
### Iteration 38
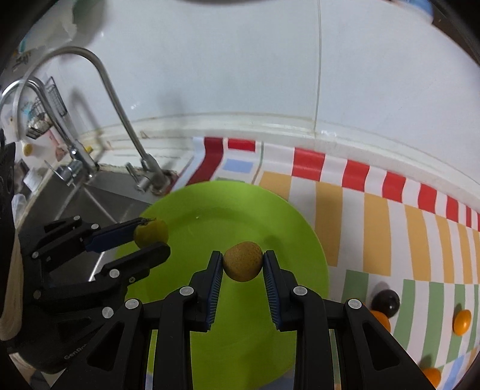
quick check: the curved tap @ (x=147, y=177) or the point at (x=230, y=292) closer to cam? point at (x=230, y=292)
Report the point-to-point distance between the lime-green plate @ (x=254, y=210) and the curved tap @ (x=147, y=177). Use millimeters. 164
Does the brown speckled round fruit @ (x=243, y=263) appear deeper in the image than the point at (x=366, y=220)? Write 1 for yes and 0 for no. 0
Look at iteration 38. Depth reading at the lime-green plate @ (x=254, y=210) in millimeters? 194
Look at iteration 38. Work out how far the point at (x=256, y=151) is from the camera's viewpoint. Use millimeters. 253

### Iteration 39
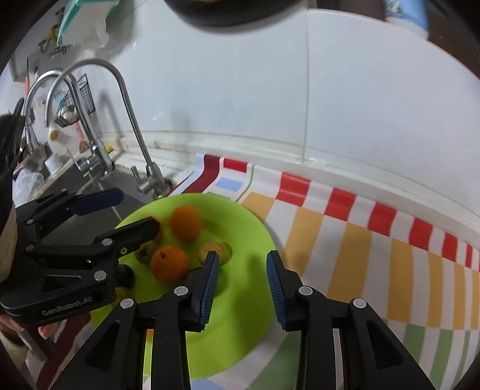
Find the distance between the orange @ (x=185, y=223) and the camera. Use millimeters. 186
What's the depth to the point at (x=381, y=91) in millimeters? 128
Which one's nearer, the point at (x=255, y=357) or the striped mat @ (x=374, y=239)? point at (x=255, y=357)
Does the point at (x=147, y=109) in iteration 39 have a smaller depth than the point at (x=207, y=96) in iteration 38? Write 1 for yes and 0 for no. 0
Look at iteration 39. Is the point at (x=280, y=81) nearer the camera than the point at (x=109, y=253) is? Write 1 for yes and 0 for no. 0
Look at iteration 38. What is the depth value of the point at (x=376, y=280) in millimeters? 142
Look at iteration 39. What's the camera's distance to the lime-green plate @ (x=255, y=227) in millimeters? 195
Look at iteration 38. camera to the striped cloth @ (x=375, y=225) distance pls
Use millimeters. 178
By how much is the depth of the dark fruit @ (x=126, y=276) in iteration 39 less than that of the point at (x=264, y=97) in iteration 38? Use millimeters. 50
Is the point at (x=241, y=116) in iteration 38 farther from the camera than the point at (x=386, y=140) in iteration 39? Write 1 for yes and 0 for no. 1
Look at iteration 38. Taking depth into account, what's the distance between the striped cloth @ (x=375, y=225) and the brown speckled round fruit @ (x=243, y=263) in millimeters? 171
